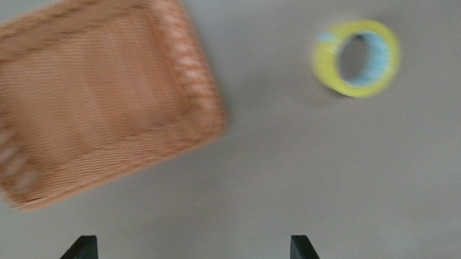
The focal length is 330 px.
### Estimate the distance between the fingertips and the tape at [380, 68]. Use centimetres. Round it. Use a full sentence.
The straight-line distance between the gripper tips and the tape at [380, 68] is 44 centimetres.

